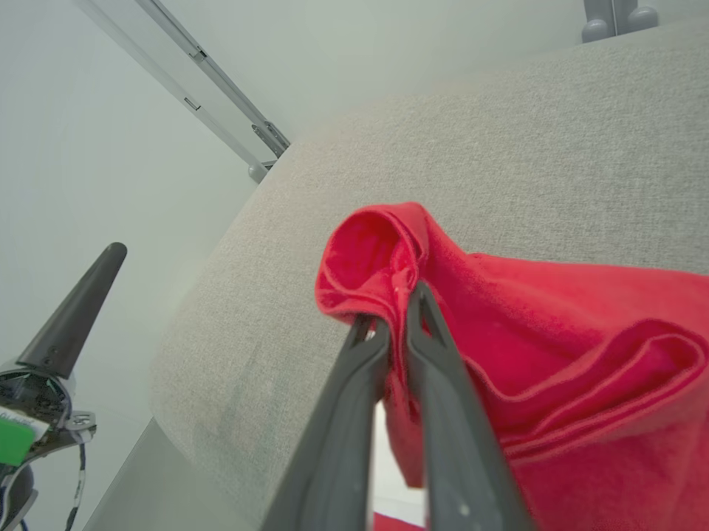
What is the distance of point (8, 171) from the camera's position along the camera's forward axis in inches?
27.93

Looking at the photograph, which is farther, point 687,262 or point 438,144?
point 438,144

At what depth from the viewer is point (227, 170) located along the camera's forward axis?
0.996 m

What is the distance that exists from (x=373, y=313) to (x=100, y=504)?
1048mm

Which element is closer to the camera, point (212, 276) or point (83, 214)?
point (212, 276)

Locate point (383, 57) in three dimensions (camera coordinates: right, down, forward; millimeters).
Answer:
(64, -457, 790)

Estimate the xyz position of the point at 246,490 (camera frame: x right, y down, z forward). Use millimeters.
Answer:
(-83, 175, 287)

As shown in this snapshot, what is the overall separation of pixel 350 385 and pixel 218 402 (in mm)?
323

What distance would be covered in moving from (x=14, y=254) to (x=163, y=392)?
539 mm

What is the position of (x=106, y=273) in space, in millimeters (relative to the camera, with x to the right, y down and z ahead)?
(-150, 5, 230)

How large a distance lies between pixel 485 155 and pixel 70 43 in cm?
91.0

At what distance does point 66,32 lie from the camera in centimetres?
75.4

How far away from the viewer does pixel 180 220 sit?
0.915m

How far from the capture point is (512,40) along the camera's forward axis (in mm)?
620

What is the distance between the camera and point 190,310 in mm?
486

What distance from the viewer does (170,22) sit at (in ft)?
3.301

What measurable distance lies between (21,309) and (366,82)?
86.6 centimetres

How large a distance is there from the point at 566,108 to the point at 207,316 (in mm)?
422

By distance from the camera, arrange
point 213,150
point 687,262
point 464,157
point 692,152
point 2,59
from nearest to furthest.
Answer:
point 687,262 < point 692,152 < point 464,157 < point 2,59 < point 213,150

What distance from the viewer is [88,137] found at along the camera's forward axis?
789 mm

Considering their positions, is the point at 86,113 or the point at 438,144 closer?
the point at 438,144

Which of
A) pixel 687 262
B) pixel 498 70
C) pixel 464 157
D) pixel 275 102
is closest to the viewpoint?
pixel 687 262

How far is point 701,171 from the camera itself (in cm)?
18.3
